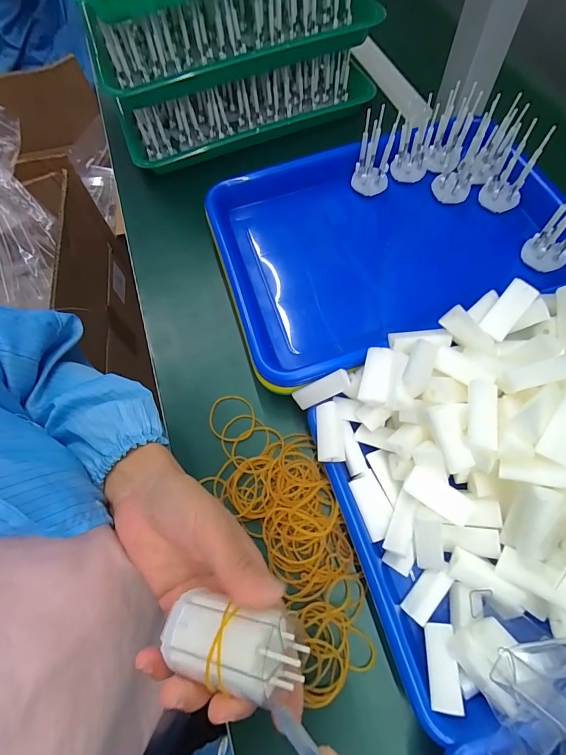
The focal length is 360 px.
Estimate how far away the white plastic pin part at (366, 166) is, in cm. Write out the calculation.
Edges: (385, 104), (363, 196)
Physical span ≈ 9.7 cm
Span in pixels = √((385 − 363)² + (196 − 104)²) = 95 px
Depth = focal length × physical span / span in pixels = 360 × 9.7 / 95 = 36.8 cm
